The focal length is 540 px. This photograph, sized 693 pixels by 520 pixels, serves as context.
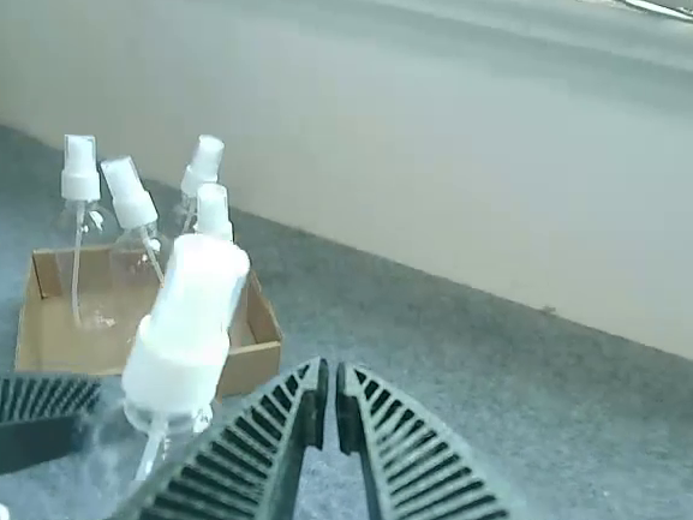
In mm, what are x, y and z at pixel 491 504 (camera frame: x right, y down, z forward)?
(23, 38, 83)

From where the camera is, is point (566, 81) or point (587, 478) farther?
point (566, 81)

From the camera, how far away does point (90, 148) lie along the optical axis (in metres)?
0.37

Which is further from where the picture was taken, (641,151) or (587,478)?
(641,151)

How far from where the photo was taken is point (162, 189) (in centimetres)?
62.7

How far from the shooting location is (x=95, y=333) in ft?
1.34

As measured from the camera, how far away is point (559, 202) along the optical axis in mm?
463

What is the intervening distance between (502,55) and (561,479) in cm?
32.0

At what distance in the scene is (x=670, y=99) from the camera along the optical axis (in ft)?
1.29

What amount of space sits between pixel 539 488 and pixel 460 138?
0.29 metres

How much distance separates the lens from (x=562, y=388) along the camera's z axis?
417 millimetres

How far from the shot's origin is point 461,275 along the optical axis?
1.762ft

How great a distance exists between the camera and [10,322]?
41.2 centimetres

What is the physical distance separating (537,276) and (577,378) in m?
0.11

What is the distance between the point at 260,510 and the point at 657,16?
16.11 inches

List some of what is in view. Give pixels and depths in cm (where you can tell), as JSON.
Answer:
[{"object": "pale wall", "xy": [477, 162], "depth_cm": 48.1}, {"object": "bottle", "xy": [189, 330]}, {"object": "box", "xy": [46, 330], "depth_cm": 40.6}]

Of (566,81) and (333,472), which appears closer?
(333,472)

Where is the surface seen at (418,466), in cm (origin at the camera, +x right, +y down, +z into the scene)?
(1.2, 3.6, 9.3)
